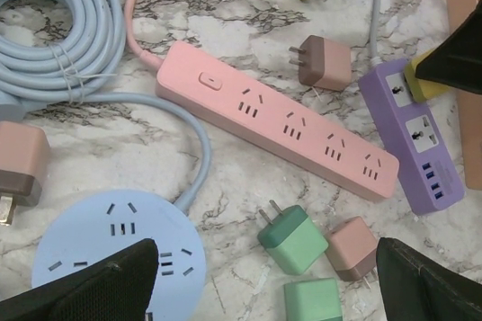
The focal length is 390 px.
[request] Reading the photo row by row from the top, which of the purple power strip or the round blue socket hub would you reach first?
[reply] The purple power strip
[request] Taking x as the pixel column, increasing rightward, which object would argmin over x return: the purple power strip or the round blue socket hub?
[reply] The round blue socket hub
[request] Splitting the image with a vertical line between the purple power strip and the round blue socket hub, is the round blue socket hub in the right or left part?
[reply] Left
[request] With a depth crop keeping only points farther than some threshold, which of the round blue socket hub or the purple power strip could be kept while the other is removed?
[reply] The purple power strip
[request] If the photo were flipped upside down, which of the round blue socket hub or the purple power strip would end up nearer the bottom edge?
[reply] The purple power strip
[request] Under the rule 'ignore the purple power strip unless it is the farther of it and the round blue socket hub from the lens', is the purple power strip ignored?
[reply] No
